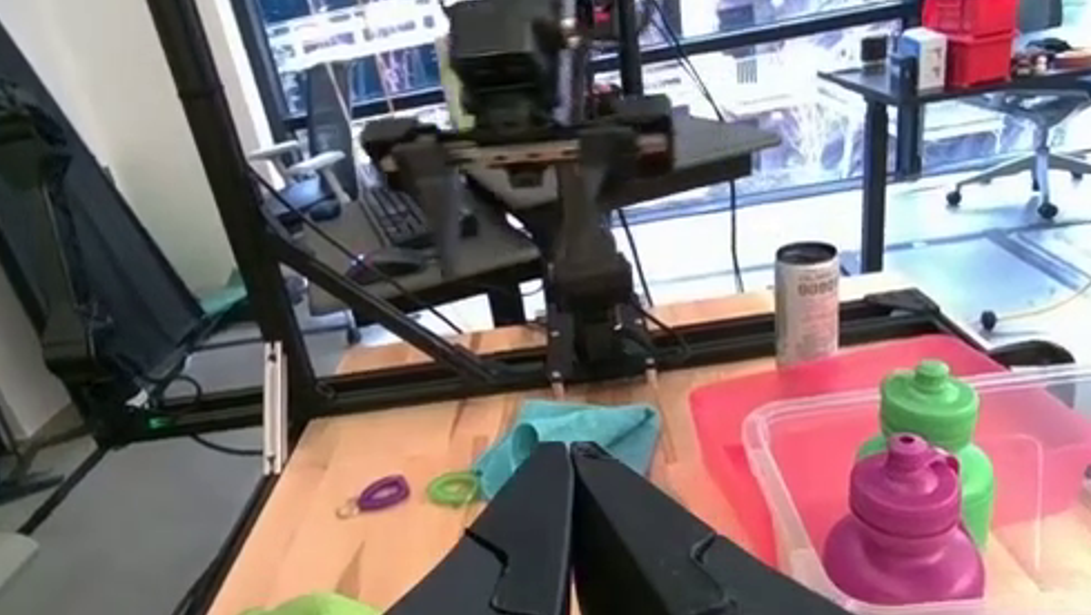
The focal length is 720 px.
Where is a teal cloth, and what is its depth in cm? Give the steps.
Location: (551, 422)
Endpoints: (484, 453), (658, 428)
Size in the image = sqrt((658 - 484)^2 + (453 - 428)^2) = 176 px
True size ≈ 17.3 cm
Depth = focal length * true size / size in the image = 720 * 17.3 / 176 = 70.8 cm
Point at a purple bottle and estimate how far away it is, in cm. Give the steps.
Location: (902, 555)
Endpoints: (837, 525), (961, 514)
Size in the image = sqrt((961 - 837)^2 + (525 - 514)^2) = 124 px
True size ≈ 5.7 cm
Depth = focal length * true size / size in the image = 720 * 5.7 / 124 = 33.1 cm
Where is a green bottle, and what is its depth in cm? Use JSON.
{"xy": [927, 399], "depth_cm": 38.8}
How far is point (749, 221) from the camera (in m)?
3.638
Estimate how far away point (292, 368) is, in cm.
85.4
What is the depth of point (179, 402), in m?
0.935
